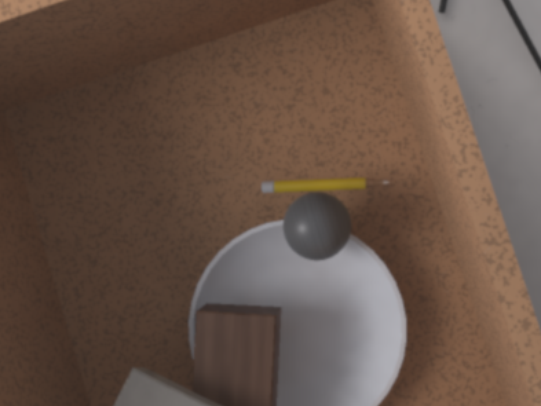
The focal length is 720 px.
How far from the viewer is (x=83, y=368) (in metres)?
0.527

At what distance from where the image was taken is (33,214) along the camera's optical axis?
0.527m

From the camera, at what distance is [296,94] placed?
497 mm

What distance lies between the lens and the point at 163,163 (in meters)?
0.513

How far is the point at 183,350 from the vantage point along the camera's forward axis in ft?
1.693

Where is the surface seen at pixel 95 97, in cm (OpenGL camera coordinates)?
(-12.3, 7.6, -51.8)

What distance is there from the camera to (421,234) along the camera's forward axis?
0.489m

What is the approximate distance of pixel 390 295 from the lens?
18.60 inches

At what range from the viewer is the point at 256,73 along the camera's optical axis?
0.500m

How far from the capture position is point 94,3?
0.360 metres
